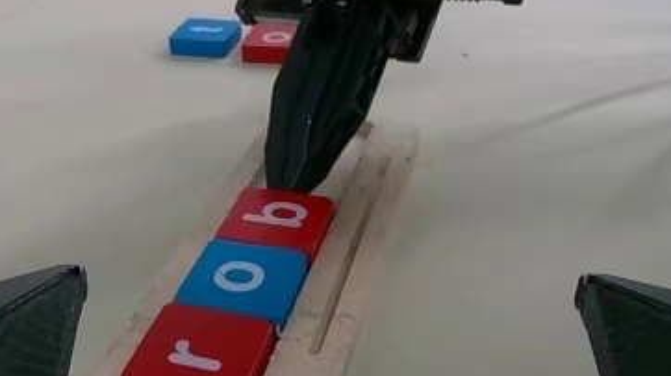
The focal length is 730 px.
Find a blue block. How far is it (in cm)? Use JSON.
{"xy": [241, 278], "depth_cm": 21.2}
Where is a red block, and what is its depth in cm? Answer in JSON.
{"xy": [201, 358], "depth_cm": 18.7}
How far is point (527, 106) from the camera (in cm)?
33.5
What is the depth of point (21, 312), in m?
0.08
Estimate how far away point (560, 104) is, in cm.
33.4
